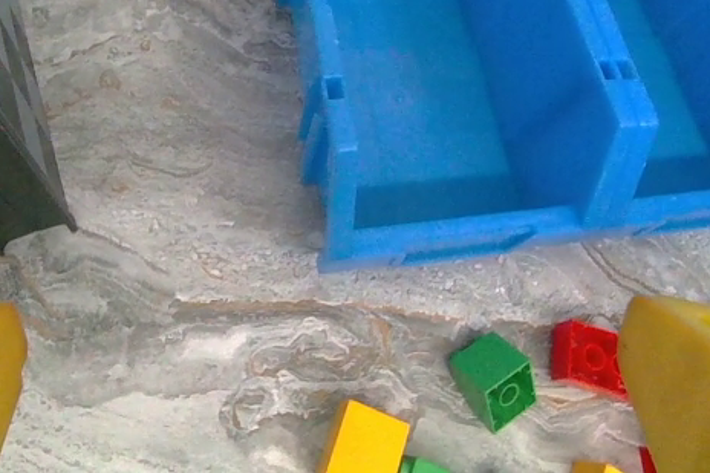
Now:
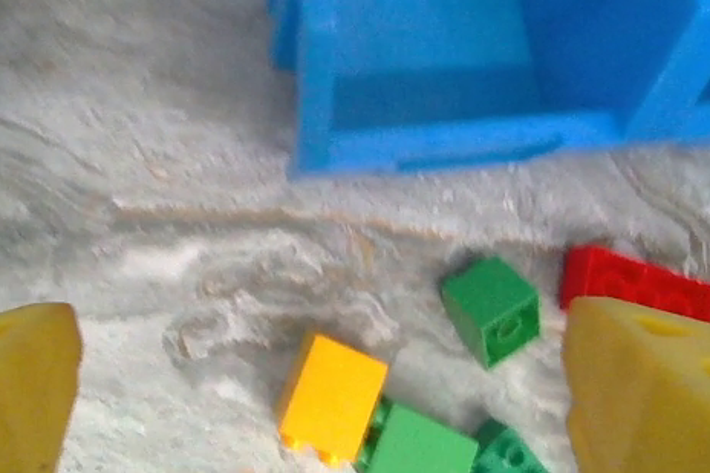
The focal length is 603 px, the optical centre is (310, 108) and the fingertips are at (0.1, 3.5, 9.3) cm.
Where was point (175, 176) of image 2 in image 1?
[226, 275]
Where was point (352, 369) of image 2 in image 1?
[380, 429]
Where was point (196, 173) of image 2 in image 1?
[243, 272]
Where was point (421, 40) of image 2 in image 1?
[421, 157]
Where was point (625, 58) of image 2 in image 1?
[575, 164]
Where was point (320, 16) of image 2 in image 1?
[345, 142]
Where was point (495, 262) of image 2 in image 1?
[492, 337]
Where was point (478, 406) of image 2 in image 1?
[490, 468]
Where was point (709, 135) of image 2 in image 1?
[653, 223]
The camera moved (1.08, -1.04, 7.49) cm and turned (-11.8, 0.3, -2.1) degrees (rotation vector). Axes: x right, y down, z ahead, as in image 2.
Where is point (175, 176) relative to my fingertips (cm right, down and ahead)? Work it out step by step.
Match in image 1: (226, 275)
Lens distortion: small
With the camera's turn undone = (226, 275) rotated by (11.8, -0.3, 2.1) degrees = (222, 144)
Parallax in x = 222 - 175 = 47 px
Pixels from centre = 222 - 310 = -88 px
Depth = (focal length * move right - pixels from centre * move ahead) / parallax = (603 * 1.08 - (-88) * 7.49) / 47 = (651.24 - (-659.12)) / 47 = 1310.36 / 47 = 27.9 cm
Right of the camera = (x - centre x) * depth / focal length = (175 - 310) * 27.9 / 603 = -6.2 cm
Down from the camera = (y - centre y) * depth / focal length = (176 - 108) * 27.9 / 603 = 3.1 cm
Offset = (right, down, depth) - fingertips = (-6.2, 3.1, 27.9) - (0.1, 3.5, 9.3) = (-6.3, -0.4, 18.6) cm
Between the fingers? no
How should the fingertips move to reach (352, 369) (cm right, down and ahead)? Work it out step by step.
Match in image 1: (380, 429)
Lens distortion: small
With the camera's turn undone = (380, 429) rotated by (11.8, -0.3, 2.1) degrees = (363, 285)
Parallax in y = 285 - 369 = -84 px
Pixels from centre = 285 - 108 = 177 px
Depth = (focal length * move down - pixels from centre * move ahead) / parallax = (603 * (-1.04) - 177 * 7.49) / (-84) = (-627.12 - 1325.73) / (-84) = -1952.85 / (-84) = 23.2 cm
Right of the camera = (x - centre x) * depth / focal length = (352 - 310) * 23.2 / 603 = 1.6 cm
Down from the camera = (y - centre y) * depth / focal length = (369 - 108) * 23.2 / 603 = 10.0 cm
Offset = (right, down, depth) - fingertips = (1.6, 10.0, 23.2) - (0.1, 3.5, 9.3) = (1.5, 6.5, 13.9) cm
Between the fingers? no
